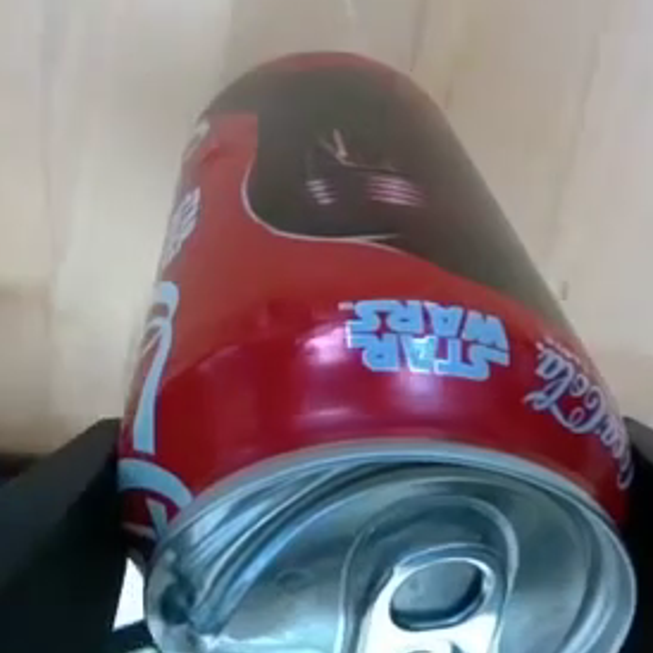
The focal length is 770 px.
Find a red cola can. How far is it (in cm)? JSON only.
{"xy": [377, 468], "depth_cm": 6.8}
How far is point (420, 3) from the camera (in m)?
0.19
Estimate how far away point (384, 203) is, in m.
0.09
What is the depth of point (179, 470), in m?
0.07
